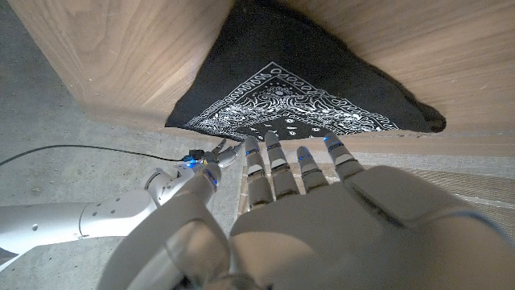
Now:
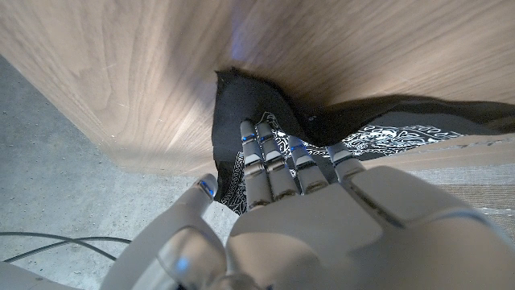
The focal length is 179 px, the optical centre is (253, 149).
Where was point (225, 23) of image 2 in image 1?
out of view
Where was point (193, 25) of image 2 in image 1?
out of view
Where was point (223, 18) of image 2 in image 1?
out of view
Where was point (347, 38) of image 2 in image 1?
out of view
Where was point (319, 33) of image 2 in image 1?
out of view
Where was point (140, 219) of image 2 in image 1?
[110, 169]
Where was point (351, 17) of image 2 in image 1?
out of view
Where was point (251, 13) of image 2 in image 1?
out of view
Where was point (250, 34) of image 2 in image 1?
out of view
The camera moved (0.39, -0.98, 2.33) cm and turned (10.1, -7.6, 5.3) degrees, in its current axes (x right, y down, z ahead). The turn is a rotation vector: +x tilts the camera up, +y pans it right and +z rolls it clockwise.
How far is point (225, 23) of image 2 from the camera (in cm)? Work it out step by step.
Same point in image 1: out of view, so can't triangulate
Depth by eye ≈ 6.7 cm
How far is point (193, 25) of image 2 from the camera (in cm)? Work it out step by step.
Same point in image 1: out of view, so can't triangulate
Depth by eye ≈ 7.0 cm
